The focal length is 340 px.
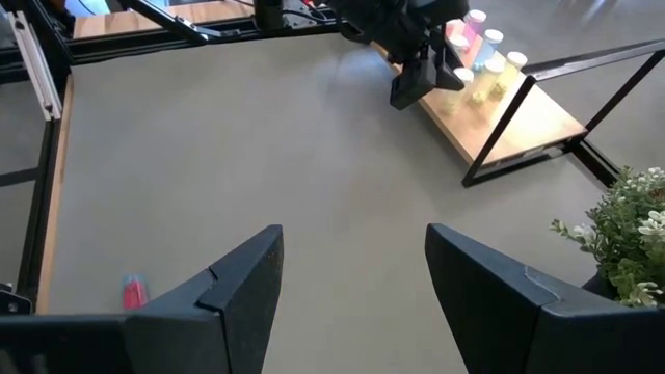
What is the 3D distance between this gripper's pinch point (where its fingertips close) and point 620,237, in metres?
0.281

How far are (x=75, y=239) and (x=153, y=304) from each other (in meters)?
0.416

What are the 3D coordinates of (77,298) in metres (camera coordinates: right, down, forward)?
(-0.262, 0.115, 0.346)

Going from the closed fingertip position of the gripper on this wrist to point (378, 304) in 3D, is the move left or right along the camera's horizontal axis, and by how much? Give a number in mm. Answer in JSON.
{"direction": "right", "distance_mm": 40}

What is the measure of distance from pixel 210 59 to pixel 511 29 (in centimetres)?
246.8

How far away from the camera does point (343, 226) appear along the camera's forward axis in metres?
0.415

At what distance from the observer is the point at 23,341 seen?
0.114ft

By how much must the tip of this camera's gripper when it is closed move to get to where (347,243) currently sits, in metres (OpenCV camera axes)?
(0.008, 0.048, 0.293)

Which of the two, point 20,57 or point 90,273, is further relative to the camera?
point 20,57

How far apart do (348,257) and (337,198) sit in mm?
81

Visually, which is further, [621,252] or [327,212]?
[327,212]

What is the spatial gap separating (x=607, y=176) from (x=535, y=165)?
95 millimetres

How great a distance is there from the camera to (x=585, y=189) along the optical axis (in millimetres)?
474

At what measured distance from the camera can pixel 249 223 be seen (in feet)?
1.341

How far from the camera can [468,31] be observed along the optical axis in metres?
0.560

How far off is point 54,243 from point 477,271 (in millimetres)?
463

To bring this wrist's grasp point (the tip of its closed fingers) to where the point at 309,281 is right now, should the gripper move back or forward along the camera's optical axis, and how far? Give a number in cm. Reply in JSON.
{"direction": "forward", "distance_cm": 26.3}

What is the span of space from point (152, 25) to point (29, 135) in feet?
0.960

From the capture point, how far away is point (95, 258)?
0.372 meters

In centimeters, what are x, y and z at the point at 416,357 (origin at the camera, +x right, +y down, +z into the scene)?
(8.3, 16.8, 33.2)

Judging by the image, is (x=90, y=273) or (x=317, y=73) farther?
(x=317, y=73)

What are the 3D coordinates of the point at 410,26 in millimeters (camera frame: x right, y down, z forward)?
(85, -173, 363)

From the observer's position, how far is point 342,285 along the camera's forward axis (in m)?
0.371

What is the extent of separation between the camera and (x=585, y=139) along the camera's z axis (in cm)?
49.1

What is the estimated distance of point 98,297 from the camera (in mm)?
348

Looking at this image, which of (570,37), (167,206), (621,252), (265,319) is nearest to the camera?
(265,319)

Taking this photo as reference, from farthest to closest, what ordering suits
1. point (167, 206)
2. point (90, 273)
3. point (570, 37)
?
point (570, 37), point (167, 206), point (90, 273)
